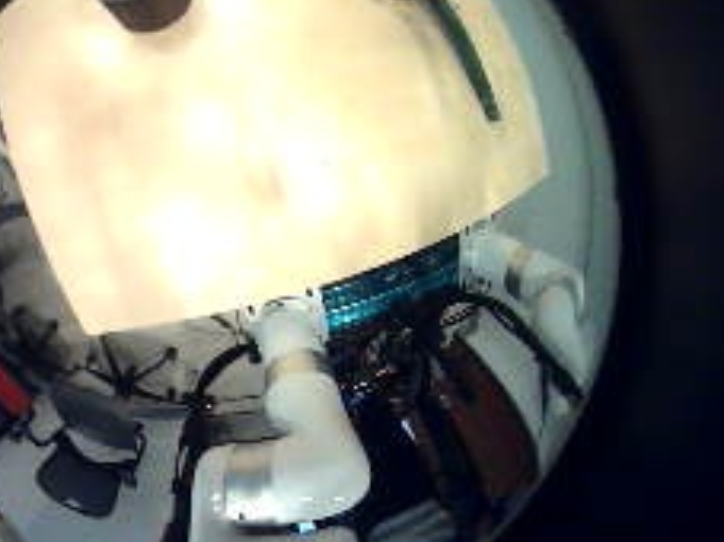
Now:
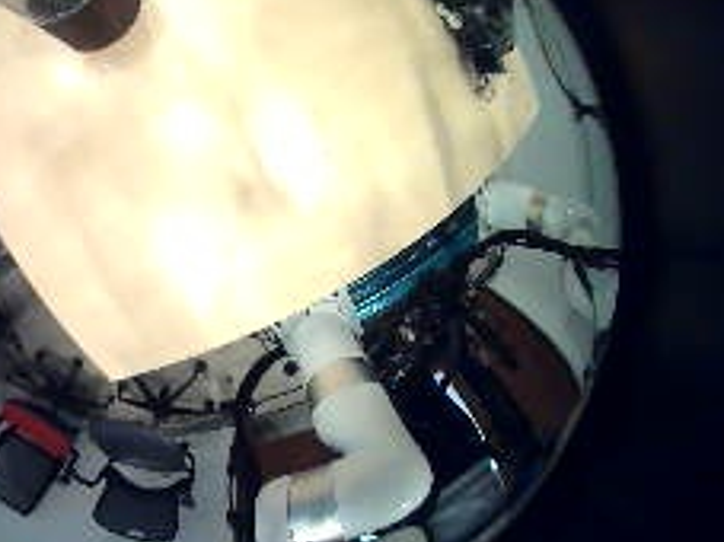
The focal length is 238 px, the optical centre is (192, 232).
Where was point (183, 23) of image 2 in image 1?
[225, 27]
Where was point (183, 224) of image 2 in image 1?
[187, 202]
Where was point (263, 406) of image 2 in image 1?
[222, 406]
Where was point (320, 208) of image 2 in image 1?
[309, 213]
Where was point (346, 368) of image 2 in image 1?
[304, 357]
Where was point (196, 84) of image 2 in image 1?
[224, 83]
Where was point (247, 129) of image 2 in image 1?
[260, 130]
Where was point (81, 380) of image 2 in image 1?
[53, 344]
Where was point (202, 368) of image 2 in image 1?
[172, 354]
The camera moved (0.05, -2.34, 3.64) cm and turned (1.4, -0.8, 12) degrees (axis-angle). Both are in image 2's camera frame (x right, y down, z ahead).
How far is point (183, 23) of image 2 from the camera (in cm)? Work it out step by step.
In image 1: (225, 27)
Lens distortion: too large to triangulate
Depth ≈ 23.4 cm
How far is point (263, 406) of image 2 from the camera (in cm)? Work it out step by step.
In image 1: (222, 406)
Lens distortion: too large to triangulate
Depth ≈ 134.9 cm
